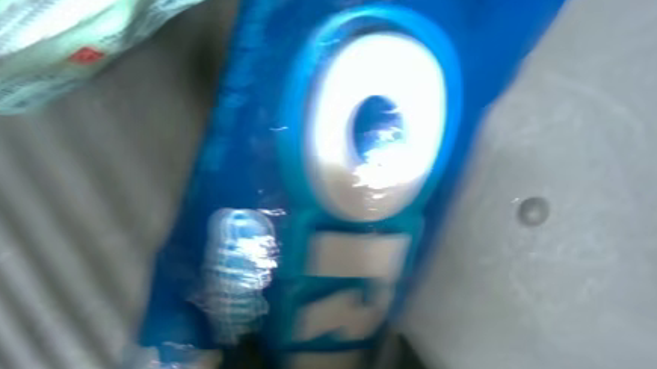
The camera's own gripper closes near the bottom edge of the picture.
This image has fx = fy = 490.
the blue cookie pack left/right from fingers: 1.3cm right
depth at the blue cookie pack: 7.0cm
